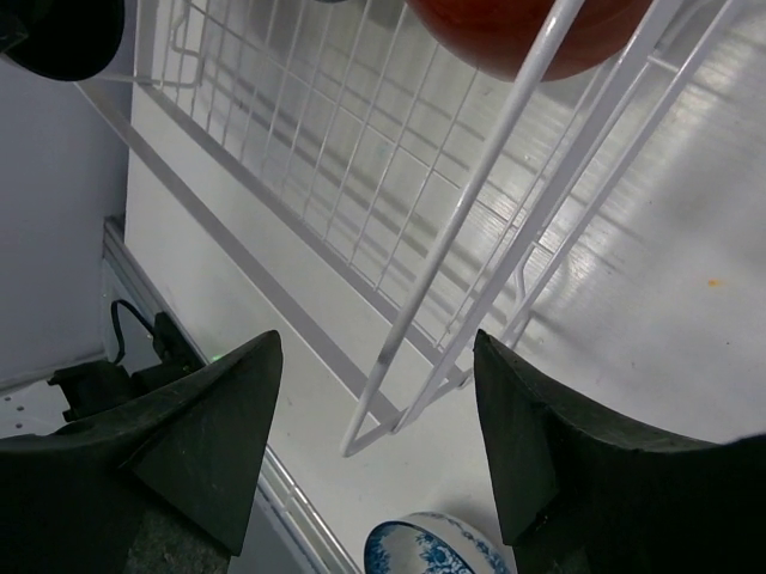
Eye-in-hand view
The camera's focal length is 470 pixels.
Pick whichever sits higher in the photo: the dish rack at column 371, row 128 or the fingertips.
In the photo, the dish rack at column 371, row 128 appears higher than the fingertips.

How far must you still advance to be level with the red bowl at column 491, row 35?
Projected onto the approach axis, the distance from the fingertips to the red bowl at column 491, row 35 comes to 9.2 cm.

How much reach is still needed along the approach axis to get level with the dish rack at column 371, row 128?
To be level with the dish rack at column 371, row 128, the gripper must still advance 20.5 cm.

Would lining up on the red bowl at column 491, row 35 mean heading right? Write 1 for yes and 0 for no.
1

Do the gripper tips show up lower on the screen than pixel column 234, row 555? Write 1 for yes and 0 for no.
0.

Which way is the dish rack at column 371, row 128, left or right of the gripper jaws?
To center on the dish rack at column 371, row 128, the arm must translate left.

